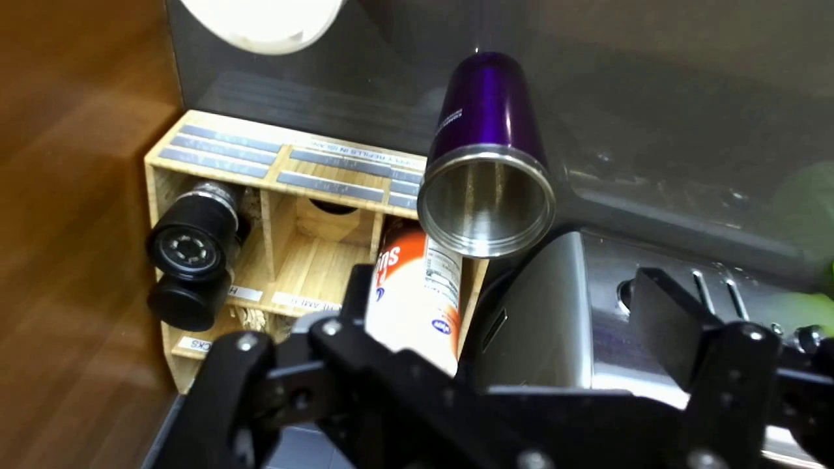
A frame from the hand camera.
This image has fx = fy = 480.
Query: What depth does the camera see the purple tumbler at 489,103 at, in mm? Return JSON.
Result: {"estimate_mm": 320}
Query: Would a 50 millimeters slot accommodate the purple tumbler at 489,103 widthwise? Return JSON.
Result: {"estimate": false}
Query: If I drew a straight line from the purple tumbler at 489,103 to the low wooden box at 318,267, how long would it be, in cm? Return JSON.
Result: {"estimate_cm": 26.8}
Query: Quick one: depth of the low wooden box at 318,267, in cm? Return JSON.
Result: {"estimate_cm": 50.3}
